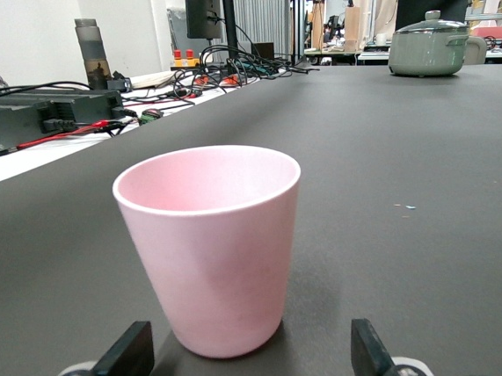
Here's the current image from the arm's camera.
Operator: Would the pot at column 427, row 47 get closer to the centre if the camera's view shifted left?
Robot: No.
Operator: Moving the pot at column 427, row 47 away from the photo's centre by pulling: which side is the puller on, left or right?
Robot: Right.
